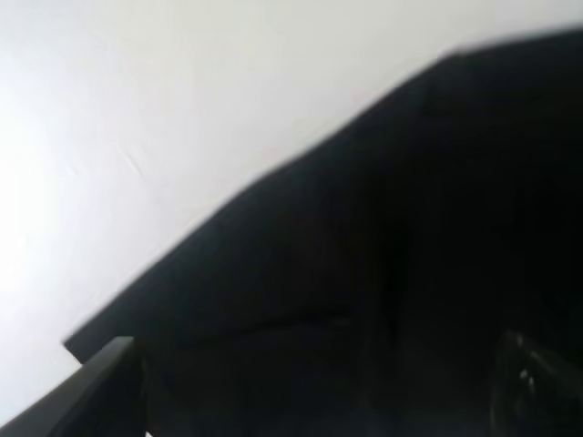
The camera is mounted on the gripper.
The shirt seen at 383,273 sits 3 inches from the gripper's fingertips.
